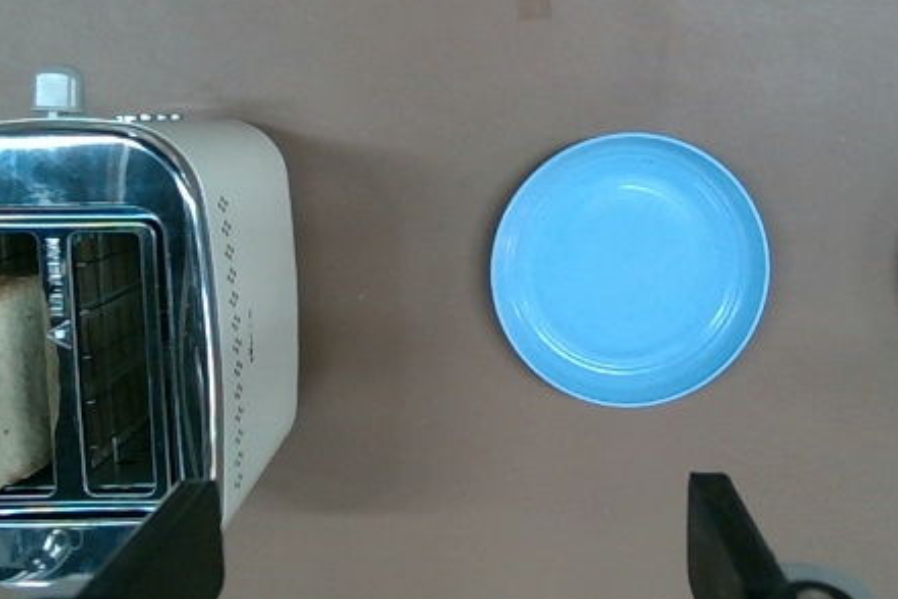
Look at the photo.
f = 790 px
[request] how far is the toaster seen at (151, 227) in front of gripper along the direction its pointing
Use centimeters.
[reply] 23.1 centimeters
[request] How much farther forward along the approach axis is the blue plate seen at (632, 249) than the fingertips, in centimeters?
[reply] 41.0 centimeters
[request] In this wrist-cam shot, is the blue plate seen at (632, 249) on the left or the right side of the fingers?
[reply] Right
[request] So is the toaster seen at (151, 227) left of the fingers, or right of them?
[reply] Left
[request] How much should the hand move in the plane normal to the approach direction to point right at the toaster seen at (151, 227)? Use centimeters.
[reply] 16.9 centimeters to the left, then 2.7 centimeters up
